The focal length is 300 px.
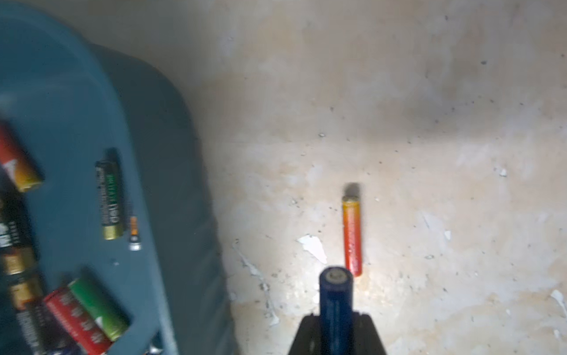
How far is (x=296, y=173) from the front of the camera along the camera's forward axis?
0.171 m

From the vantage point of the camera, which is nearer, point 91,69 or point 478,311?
point 91,69

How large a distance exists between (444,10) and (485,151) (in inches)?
2.82

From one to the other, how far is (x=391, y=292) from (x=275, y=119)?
0.116 meters

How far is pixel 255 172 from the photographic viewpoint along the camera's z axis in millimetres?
177

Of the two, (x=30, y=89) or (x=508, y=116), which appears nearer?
(x=508, y=116)

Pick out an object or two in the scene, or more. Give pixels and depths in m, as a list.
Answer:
- orange battery (352, 235): 0.161 m
- dark blue battery (335, 303): 0.079 m

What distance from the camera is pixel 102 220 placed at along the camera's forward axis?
7.48 inches

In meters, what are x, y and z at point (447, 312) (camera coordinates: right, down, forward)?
(0.097, 0.074, 0.167)

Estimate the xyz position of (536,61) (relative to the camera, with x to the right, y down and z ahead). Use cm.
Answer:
(12.9, -5.5, 13.3)

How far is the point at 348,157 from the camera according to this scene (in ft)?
0.535

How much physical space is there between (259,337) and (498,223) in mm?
157

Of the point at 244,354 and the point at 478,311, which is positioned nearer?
the point at 478,311

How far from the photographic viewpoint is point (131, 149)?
115 mm

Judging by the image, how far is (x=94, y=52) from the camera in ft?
0.371

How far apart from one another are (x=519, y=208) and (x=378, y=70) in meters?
0.104

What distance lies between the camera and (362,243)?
6.71 inches

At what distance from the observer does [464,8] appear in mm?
137
